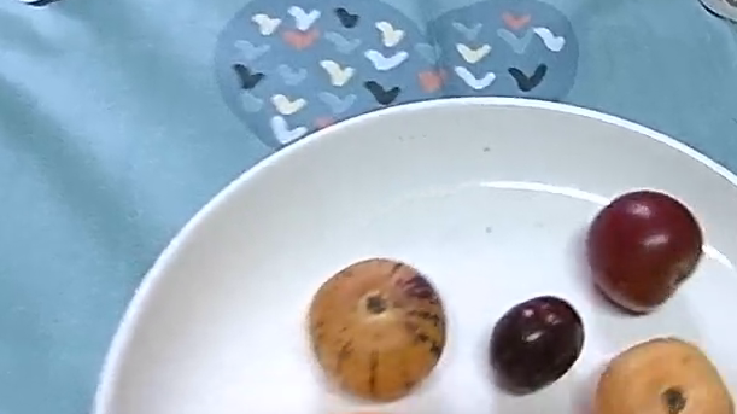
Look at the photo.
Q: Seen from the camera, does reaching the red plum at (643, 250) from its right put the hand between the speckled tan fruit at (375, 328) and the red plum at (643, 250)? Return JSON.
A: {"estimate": "no"}
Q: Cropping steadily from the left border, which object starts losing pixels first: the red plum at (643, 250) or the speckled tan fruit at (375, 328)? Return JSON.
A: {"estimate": "the speckled tan fruit"}
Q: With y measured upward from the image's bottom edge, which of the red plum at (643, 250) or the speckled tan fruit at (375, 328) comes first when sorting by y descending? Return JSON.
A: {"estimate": "the red plum"}
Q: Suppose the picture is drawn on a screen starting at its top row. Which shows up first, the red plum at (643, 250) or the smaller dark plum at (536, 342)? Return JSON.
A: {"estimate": "the red plum"}
